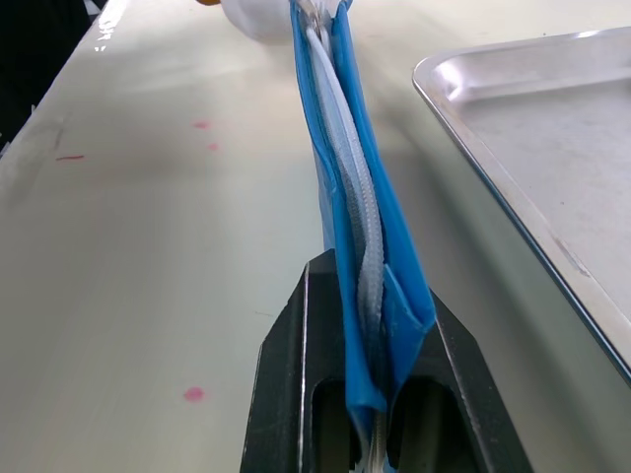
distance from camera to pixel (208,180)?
21.3 centimetres

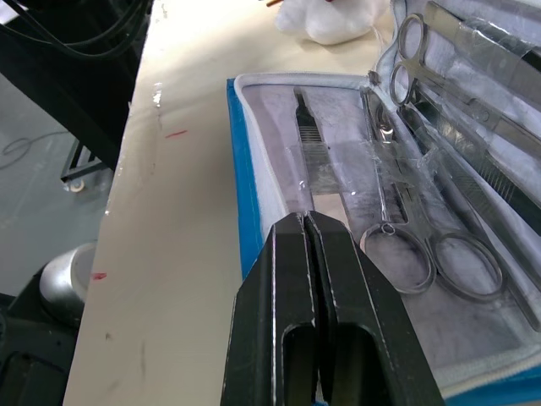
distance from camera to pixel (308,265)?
6.7 centimetres

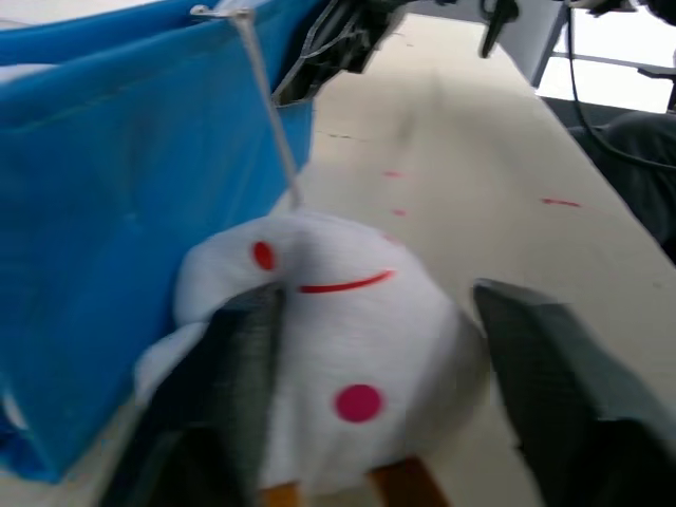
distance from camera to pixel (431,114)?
28.6 centimetres

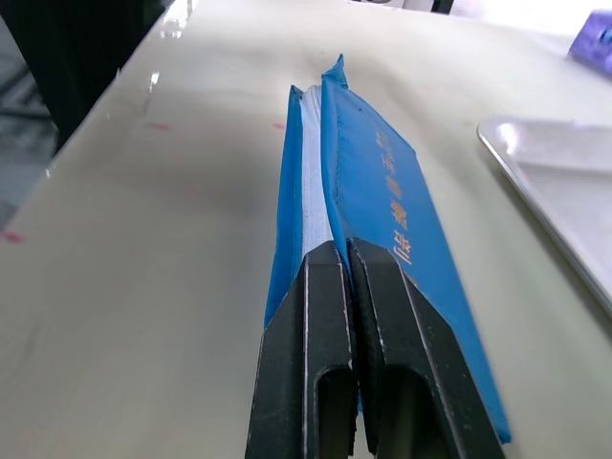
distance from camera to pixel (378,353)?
6.0 centimetres

